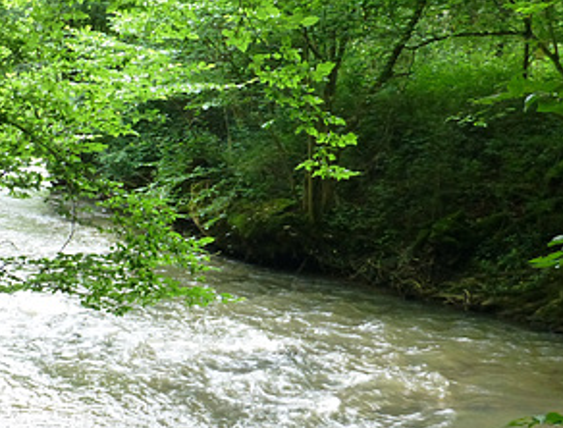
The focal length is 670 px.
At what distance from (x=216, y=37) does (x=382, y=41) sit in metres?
3.54

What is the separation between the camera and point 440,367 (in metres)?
8.79

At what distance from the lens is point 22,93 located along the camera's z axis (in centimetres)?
502

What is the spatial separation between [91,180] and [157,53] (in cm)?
498

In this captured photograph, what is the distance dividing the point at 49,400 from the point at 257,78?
4895mm

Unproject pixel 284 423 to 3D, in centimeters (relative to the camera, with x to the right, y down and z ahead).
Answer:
(2, 220, 701)

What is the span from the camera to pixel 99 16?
1493 centimetres

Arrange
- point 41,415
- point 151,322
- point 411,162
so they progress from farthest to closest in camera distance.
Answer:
point 411,162 → point 151,322 → point 41,415

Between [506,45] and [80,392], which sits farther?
[506,45]

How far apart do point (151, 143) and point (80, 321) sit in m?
11.0

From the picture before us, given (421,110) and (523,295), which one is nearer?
(523,295)

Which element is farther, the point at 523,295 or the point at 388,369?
the point at 523,295

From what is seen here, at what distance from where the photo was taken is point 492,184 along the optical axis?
43.4ft

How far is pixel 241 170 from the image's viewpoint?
16218 millimetres

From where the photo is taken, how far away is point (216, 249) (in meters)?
15.9

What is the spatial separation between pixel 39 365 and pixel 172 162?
10342mm

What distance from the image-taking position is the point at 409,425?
6.97 meters

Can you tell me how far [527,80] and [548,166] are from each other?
12369mm

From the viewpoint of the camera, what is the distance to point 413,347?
9.53 m

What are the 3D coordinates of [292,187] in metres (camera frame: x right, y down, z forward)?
(0.22, -0.57, 15.14)

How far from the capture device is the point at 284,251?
14.5m

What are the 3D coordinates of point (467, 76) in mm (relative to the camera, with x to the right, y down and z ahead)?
(4164, -3084, 15408)

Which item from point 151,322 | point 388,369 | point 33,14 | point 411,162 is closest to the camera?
point 33,14
